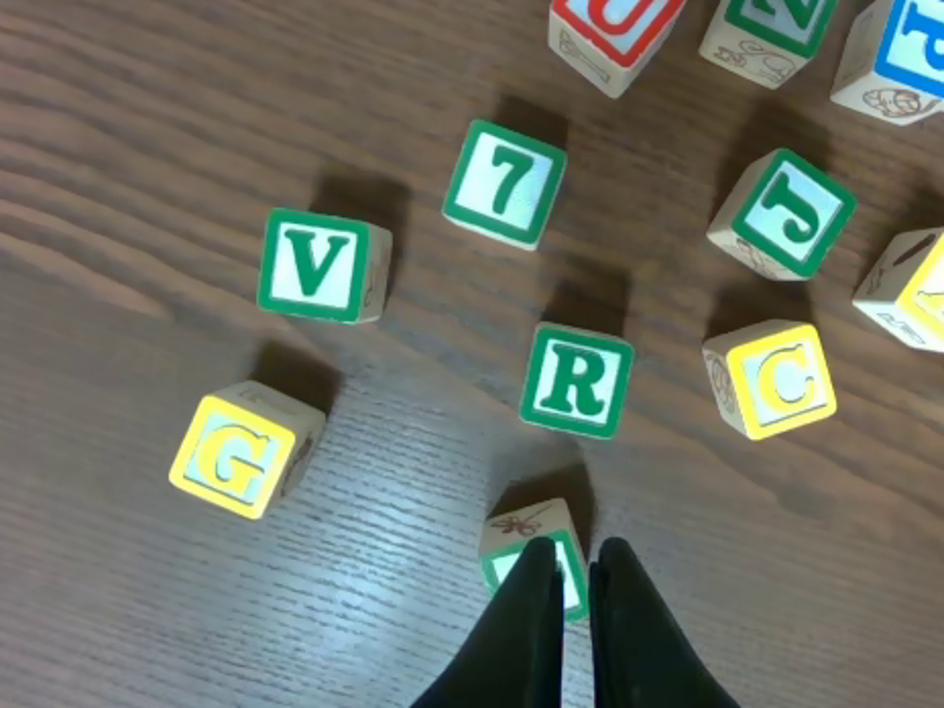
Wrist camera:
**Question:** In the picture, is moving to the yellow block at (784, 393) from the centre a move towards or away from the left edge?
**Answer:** away from

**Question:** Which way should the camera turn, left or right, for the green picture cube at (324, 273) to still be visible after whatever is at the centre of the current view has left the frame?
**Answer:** left

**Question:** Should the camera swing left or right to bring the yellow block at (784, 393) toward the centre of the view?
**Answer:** right

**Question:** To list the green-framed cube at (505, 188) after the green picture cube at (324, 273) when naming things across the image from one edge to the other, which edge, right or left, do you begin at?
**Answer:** left

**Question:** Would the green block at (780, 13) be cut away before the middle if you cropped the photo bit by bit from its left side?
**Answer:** no

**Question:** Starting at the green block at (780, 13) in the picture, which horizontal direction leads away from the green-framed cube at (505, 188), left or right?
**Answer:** right

